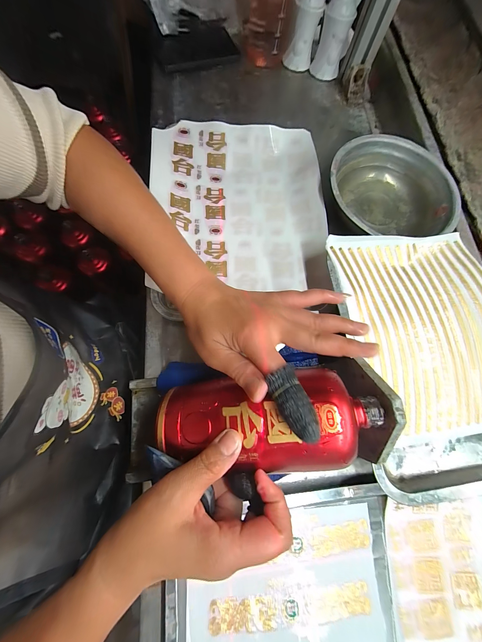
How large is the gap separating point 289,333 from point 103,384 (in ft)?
0.77

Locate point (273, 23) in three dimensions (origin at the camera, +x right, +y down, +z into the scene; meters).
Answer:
(0.064, -0.585, 0.466)

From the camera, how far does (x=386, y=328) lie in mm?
304

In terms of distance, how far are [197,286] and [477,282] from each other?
1.236 ft

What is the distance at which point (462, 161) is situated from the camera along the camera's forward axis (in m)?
0.42

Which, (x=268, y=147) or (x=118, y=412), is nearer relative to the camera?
(x=118, y=412)

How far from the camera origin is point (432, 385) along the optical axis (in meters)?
0.28

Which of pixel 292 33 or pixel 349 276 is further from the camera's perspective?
pixel 292 33

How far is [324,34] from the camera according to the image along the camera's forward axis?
0.45 m

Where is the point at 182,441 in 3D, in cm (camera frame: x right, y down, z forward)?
(-4.8, 10.1, 19.7)

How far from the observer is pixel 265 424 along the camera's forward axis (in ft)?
0.59

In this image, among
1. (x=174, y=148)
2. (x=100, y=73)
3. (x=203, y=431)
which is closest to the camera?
(x=203, y=431)

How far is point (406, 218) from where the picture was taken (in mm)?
406

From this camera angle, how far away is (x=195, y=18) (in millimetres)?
505

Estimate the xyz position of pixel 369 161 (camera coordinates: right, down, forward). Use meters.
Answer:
(0.222, -0.276, 0.410)

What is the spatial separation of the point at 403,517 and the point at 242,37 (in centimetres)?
90.3

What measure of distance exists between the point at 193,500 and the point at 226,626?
201mm

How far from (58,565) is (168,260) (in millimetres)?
244

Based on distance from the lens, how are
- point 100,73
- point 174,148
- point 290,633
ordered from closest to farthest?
1. point 290,633
2. point 174,148
3. point 100,73

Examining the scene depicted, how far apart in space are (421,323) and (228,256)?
0.28 meters

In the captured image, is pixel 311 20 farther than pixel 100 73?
No

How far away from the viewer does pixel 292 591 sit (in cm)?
25.5

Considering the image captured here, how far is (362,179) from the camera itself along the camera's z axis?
415 mm
